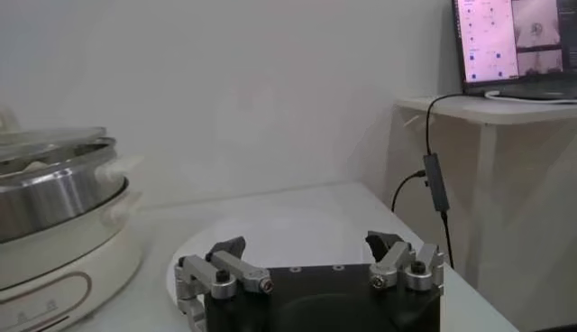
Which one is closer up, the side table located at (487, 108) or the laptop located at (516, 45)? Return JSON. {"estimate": "side table"}
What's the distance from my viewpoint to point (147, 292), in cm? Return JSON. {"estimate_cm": 45.6}
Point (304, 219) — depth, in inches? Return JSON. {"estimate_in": 25.3}
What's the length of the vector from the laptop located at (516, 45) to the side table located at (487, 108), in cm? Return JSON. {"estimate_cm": 34.4}
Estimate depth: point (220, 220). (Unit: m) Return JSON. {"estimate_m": 0.665}
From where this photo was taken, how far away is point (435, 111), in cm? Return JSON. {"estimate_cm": 61.2}
